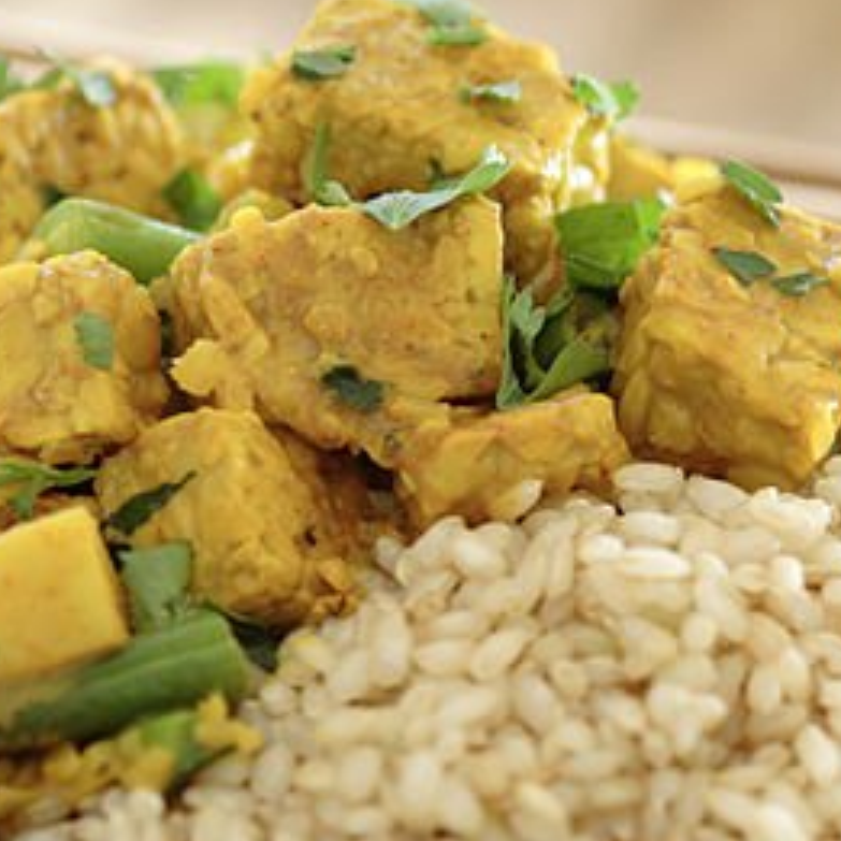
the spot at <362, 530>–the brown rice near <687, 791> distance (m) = 0.058
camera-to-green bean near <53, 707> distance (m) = 0.564
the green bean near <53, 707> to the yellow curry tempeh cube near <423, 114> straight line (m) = 0.080
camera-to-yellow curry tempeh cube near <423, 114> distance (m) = 0.585
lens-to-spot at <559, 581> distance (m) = 0.559
